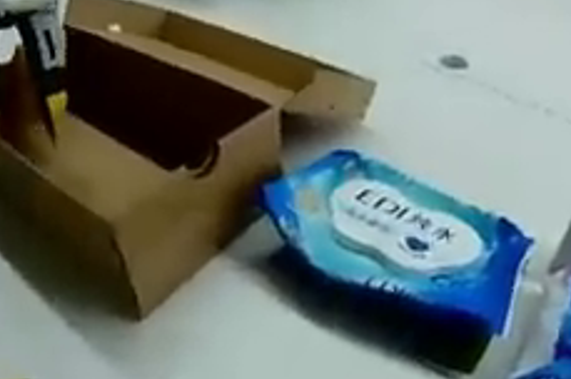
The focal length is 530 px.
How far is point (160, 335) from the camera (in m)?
0.314
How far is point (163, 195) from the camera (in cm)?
29.9
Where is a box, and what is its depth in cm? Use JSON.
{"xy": [165, 150], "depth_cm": 46.3}
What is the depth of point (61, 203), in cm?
30.4
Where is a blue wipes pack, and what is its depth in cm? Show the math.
Location: (375, 230)
Opposite edges: (266, 188), (517, 278)
Apparent size = √((517 − 266)² + (278 − 188)²) = 267 px
Physical size ≈ 17.7 cm
Distance = focal length × physical size / apparent size = 530 × 17.7 / 267 = 35.1 cm
